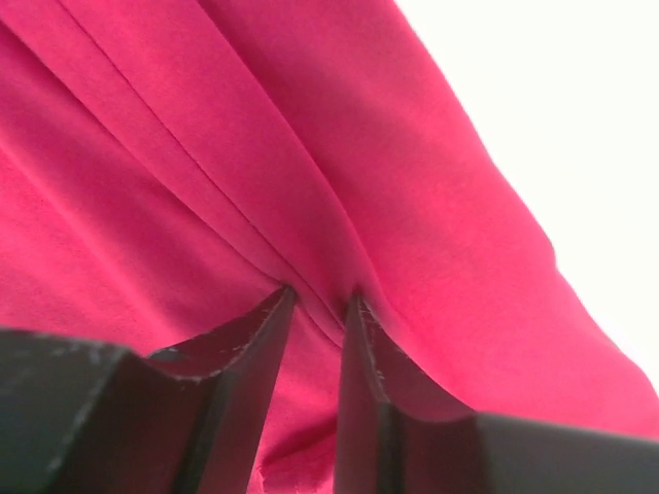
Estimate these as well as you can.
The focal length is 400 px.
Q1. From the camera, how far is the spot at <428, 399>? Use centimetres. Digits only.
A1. 7.2

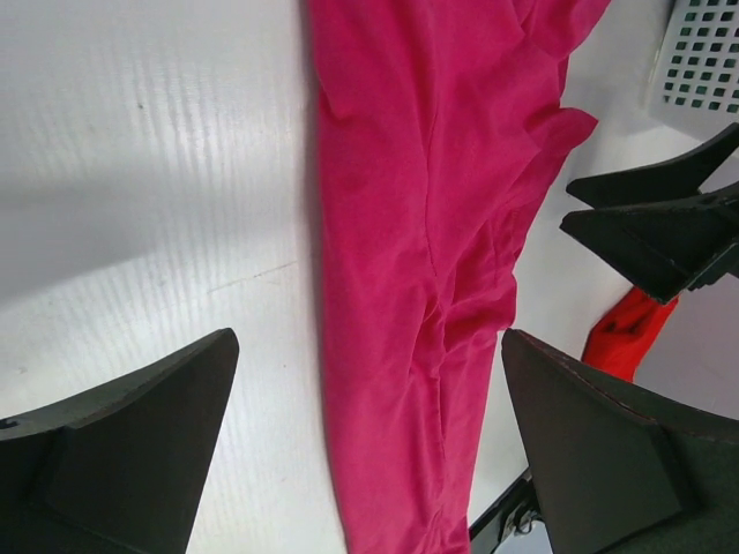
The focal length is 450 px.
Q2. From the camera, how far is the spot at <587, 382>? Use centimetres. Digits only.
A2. 9.5

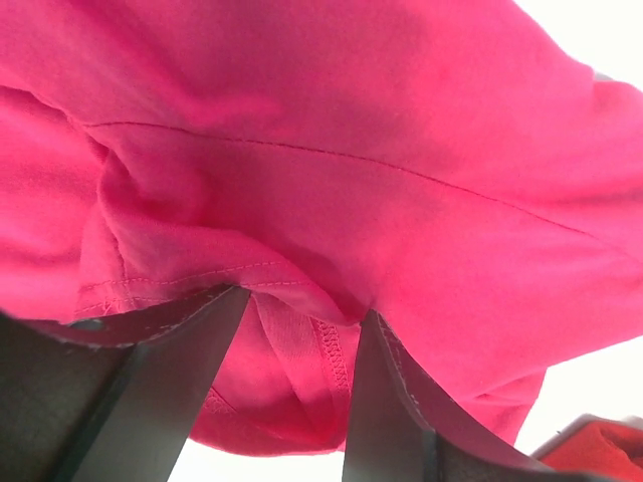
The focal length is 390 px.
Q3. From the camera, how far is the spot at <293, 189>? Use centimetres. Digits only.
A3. 13.2

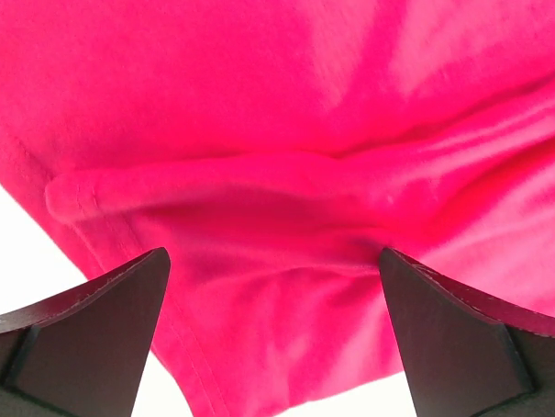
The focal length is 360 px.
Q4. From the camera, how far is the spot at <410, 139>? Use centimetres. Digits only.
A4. 13.8

